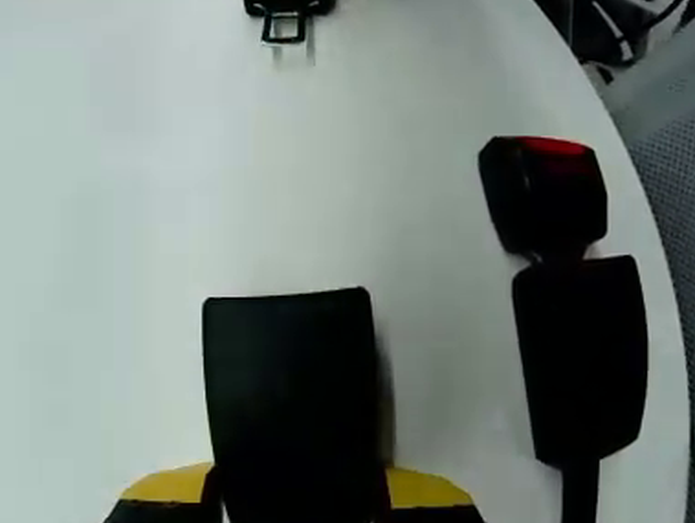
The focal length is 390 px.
The distance from the camera to the surface at column 430, row 59 comes out to 18.7 cm.
distance from the surface at column 241, row 200 to the surface at column 472, row 101 is roughly 12.6 cm
The surface at column 472, row 144 and the surface at column 472, row 323 sit about 8.4 cm from each other.
